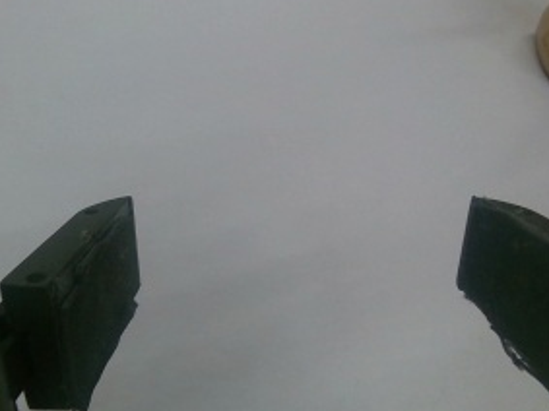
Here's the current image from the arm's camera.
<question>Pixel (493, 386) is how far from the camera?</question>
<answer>15.7 centimeters</answer>
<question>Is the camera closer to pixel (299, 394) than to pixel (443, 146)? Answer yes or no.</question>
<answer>yes</answer>
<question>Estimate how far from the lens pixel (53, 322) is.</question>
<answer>6.4 centimeters</answer>
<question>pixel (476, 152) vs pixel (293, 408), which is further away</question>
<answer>pixel (476, 152)</answer>
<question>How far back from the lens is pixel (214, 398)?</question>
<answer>13.7 centimeters</answer>
